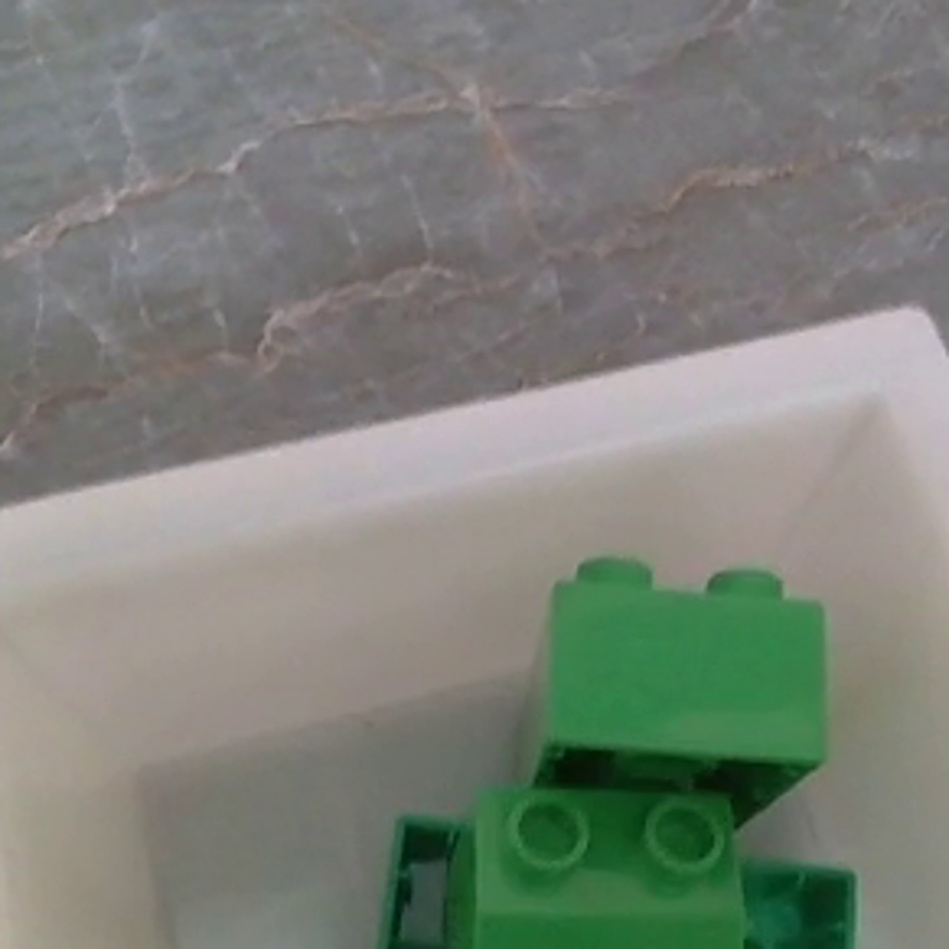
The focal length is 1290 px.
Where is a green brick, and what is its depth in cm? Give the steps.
Position in the image: (666, 689)
Opposite edges: (542, 659), (822, 708)
Apparent size = √((822 - 542)² + (708 - 659)²) = 284 px
True size ≈ 3.2 cm
Depth = focal length · true size / apparent size = 1290 · 3.2 / 284 = 14.5 cm
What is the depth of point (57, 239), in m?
0.235
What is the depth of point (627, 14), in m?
0.266
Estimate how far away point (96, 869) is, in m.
0.151
